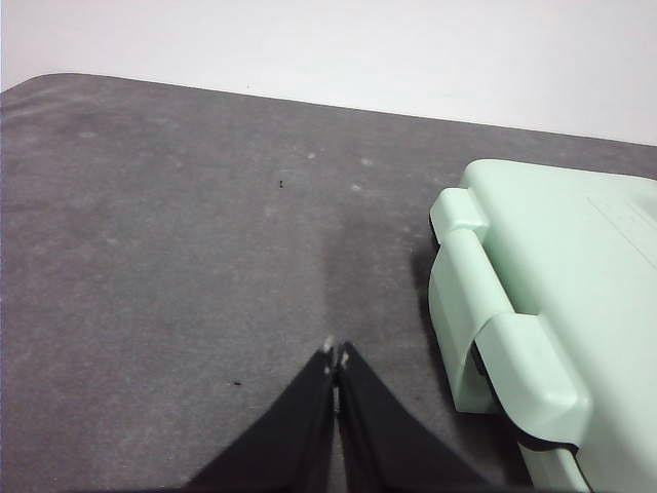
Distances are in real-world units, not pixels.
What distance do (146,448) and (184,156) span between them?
32.3 cm

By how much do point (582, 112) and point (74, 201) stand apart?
2.241 ft

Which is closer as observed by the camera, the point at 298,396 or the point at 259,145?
the point at 298,396

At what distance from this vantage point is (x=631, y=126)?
0.716 metres

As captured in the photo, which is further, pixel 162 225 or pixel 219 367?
pixel 162 225

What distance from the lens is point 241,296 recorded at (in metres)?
0.309

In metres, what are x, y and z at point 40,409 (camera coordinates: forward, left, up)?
(0.223, 0.141, -0.077)

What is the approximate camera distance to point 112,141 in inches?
18.85

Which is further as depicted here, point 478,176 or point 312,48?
point 312,48

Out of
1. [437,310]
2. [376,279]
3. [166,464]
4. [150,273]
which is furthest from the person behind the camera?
[376,279]

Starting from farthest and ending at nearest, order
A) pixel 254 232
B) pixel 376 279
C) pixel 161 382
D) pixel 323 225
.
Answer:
pixel 323 225 → pixel 254 232 → pixel 376 279 → pixel 161 382

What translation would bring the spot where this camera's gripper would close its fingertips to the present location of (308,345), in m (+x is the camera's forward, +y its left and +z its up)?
(0.157, 0.018, -0.030)

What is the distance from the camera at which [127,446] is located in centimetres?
21.4

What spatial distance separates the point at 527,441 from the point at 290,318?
0.158 meters

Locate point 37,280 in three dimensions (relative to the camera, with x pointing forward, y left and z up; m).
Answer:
(0.294, 0.188, -0.021)

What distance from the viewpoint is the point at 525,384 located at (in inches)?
7.12

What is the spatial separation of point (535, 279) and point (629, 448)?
0.087 meters

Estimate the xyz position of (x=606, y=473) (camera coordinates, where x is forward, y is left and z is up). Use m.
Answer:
(0.164, -0.095, -0.080)

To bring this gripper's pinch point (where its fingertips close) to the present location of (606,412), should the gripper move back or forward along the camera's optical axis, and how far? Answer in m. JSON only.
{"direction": "forward", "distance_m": 0.044}

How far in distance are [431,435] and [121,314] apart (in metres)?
0.249

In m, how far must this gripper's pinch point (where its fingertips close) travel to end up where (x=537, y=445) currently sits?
0.106

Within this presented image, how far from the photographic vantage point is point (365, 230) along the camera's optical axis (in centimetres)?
40.1

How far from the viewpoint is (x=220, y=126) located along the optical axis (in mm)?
553

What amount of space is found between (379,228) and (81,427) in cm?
26.5

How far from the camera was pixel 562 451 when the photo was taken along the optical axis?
7.14 inches

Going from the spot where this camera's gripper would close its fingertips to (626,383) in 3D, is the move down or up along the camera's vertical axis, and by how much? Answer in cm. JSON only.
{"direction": "down", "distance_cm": 2.0}

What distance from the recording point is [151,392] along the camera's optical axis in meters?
0.239
